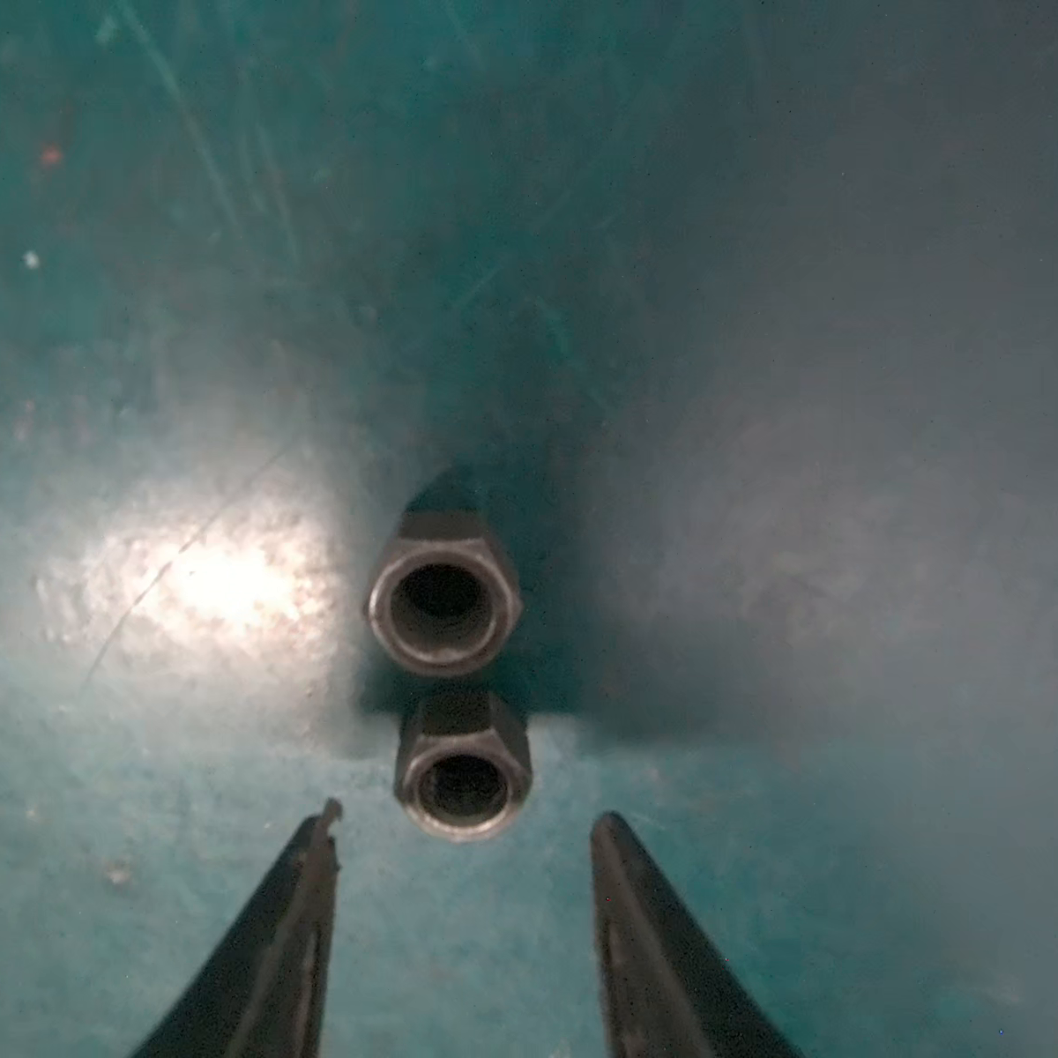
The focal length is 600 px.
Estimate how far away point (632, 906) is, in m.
0.078
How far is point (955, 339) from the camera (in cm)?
8.6
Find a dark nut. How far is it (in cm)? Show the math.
Position in the image: (465, 762)
Opposite edges: (398, 759), (531, 771)
Apparent size = √((531 − 398)² + (771 − 759)²) = 134 px
Actual size ≈ 2.2 cm
Depth = focal length × actual size / apparent size = 600 × 2.2 / 134 = 9.9 cm
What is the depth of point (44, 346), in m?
0.085
